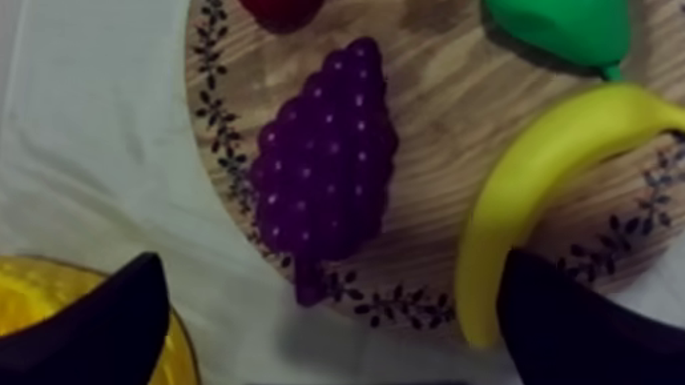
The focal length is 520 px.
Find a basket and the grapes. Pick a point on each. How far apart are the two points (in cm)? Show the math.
Basket: at (21, 311), depth ≈ 42.1 cm
Grapes: at (327, 163), depth ≈ 24.5 cm
Offset across the image ≈ 32.5 cm
Depth offset = 42.1 − 24.5 = 17.6 cm
Distance = √(offset across the image² + depth offset²) = √(32.5² + 17.6²) = 37.0 cm
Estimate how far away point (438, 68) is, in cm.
27.2
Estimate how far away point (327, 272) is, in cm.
29.6
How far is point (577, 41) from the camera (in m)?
0.202
